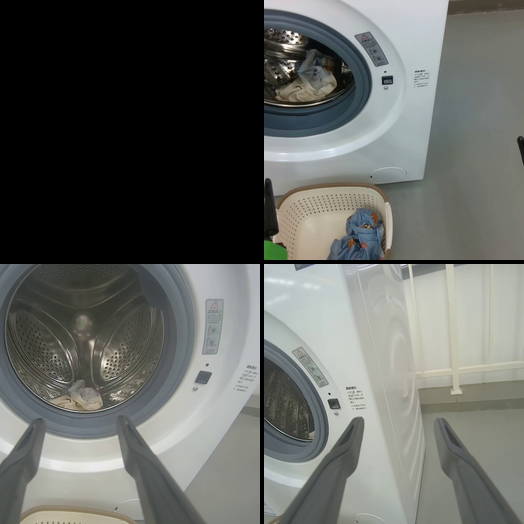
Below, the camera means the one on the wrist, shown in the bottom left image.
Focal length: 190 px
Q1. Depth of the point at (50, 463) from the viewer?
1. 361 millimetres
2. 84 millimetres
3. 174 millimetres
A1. 1

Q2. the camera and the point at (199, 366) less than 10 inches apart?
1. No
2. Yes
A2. 1

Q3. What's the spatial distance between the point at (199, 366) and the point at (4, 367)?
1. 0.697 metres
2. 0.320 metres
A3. 2

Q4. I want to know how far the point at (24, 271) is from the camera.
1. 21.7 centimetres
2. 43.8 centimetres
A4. 1

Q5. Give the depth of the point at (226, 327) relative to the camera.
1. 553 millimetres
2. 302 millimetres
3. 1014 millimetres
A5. 2

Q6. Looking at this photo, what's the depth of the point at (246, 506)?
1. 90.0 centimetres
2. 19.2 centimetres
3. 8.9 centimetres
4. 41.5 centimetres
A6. 1

